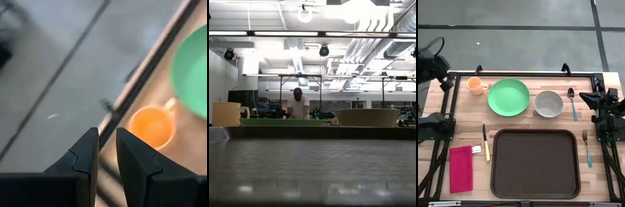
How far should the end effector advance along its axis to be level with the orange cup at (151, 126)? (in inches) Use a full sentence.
The approach-axis offset between the TCP and the orange cup at (151, 126) is 11.3in.
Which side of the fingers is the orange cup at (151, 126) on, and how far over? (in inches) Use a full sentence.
For the fingers to line up with the orange cup at (151, 126), the hand should shift 4.9in to the right.
